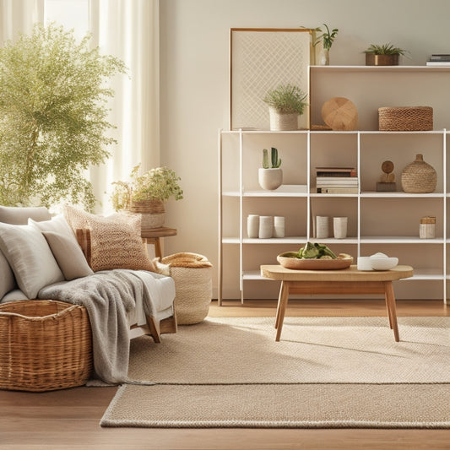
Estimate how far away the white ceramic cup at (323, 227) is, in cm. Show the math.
Opposite edges: (322, 215), (322, 238)
True span ≈ 19.2 cm
Span in pixels = 238 − 215 = 23 px
Focal length ≈ 730 px
Distance from the camera = focal length × true span / span in pixels = 730 × 19.2 / 23 = 609.4 cm
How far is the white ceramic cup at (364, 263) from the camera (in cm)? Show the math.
Opposite edges: (357, 264), (371, 264)
True span ≈ 9.2 cm
Span in pixels = 371 − 357 = 14 px
Distance from the camera = focal length × true span / span in pixels = 730 × 9.2 / 14 = 479.7 cm
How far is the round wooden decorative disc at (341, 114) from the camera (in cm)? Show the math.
Opposite edges: (321, 113), (357, 113)
True span ≈ 30.7 cm
Span in pixels = 357 − 321 = 36 px
Distance from the camera = focal length × true span / span in pixels = 730 × 30.7 / 36 = 622.5 cm
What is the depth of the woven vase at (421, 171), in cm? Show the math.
Opposite edges: (418, 153), (418, 193)
True span ≈ 33.4 cm
Span in pixels = 193 − 153 = 40 px
Distance from the camera = focal length × true span / span in pixels = 730 × 33.4 / 40 = 609.5 cm
